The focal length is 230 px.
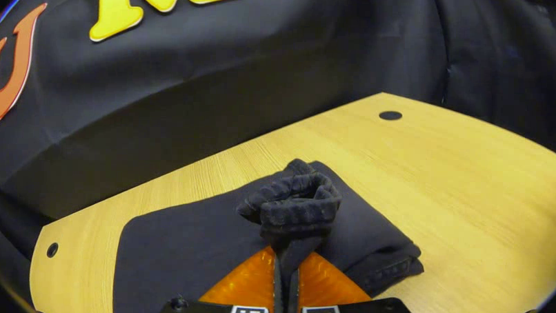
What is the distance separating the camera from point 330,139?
1.290ft

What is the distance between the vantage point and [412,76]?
60.1 cm

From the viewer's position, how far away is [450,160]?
0.821 feet

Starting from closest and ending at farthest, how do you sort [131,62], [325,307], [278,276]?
[325,307]
[278,276]
[131,62]

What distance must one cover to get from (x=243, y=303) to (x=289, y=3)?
1.741 feet

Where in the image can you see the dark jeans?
(176, 258)

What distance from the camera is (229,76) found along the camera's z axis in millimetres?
405

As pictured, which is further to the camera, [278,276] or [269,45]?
[269,45]

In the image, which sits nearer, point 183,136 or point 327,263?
point 327,263

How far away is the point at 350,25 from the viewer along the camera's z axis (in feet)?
1.448

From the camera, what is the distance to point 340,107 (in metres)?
0.515

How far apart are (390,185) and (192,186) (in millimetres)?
334

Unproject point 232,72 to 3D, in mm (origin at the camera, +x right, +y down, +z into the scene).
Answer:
(-92, -188, 402)

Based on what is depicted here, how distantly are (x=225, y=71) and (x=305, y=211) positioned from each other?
1.221ft

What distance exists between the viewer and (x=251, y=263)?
0.379 ft

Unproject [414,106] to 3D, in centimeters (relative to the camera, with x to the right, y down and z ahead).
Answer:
(31.5, -13.5, 43.2)

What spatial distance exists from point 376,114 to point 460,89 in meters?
0.499

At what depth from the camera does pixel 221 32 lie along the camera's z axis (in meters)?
0.355
